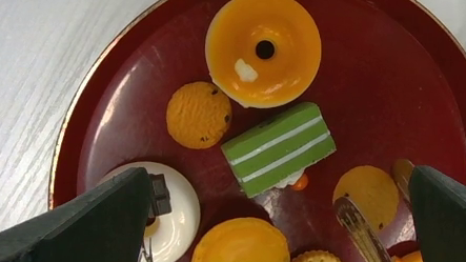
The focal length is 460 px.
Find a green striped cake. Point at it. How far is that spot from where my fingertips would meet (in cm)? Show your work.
Where the fingertips would meet: at (280, 175), depth ≈ 14.9 cm
Green striped cake: at (269, 154), depth ≈ 27.9 cm
Forward = object depth - fingertip depth = 27.9 - 14.9 = 13.0 cm
Right of the fingertips ≈ -0.8 cm
Down from the fingertips ≈ 0.3 cm
Straight-line distance = √(forward² + right² + down²) = √(13.0² + (-0.8)² + 0.3²) = 13.0 cm
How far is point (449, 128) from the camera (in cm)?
34.0
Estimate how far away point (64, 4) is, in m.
0.27
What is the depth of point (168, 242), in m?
0.27
